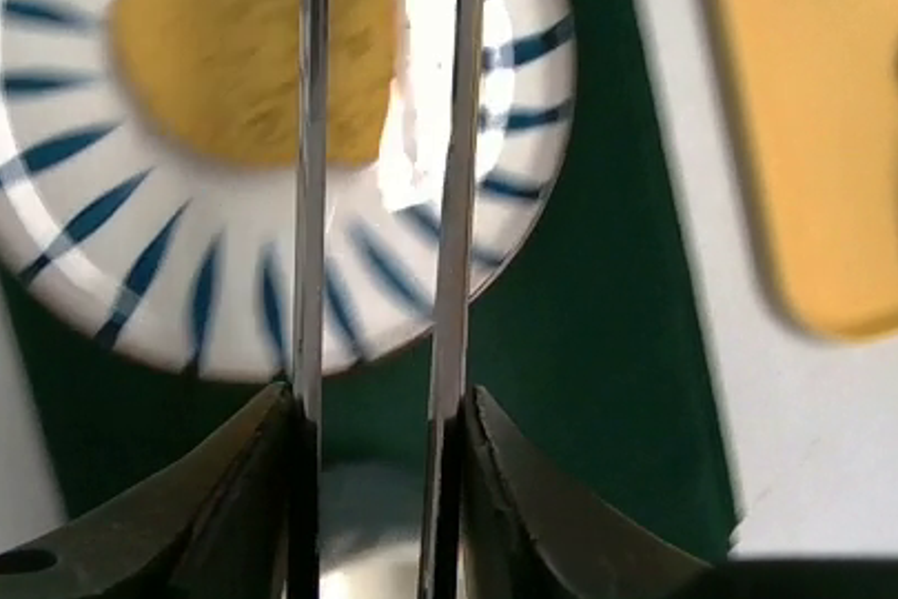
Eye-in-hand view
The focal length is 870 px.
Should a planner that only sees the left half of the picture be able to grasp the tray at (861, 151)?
no
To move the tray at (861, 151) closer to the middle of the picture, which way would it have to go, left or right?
left
